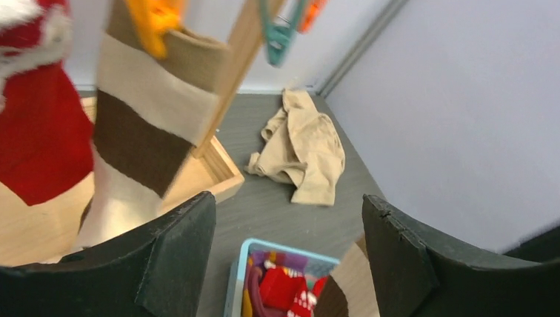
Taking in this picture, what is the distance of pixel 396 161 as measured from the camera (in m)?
0.831

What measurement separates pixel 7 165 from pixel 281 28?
0.716ft

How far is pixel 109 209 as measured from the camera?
272 millimetres

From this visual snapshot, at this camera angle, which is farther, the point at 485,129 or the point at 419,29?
the point at 419,29

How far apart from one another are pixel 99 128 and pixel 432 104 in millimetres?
720

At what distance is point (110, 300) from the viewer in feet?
0.216

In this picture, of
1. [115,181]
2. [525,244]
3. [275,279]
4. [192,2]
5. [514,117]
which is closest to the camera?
[525,244]

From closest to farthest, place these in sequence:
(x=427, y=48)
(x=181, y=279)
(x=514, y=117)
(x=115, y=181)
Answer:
(x=181, y=279) → (x=115, y=181) → (x=514, y=117) → (x=427, y=48)

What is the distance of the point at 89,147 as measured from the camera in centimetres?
27.9

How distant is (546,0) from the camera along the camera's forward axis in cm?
56.8

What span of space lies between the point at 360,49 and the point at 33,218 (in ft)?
2.607

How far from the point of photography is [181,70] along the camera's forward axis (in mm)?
177

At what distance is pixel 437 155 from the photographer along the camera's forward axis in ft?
2.457

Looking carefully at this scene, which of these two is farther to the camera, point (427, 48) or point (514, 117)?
point (427, 48)

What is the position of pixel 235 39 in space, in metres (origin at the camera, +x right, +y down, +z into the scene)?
(-0.061, -0.165, 0.447)

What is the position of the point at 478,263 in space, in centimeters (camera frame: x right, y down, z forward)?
(4.1, 2.2, 6.4)

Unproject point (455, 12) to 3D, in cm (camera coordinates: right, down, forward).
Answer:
(38.8, -32.4, 68.9)

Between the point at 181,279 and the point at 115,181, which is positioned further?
the point at 115,181

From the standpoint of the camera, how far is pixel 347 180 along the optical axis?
0.800 m

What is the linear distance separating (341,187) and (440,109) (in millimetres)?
296

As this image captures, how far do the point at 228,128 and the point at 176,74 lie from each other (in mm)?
526

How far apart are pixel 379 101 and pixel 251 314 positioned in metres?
0.648

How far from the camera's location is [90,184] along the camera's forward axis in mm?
488
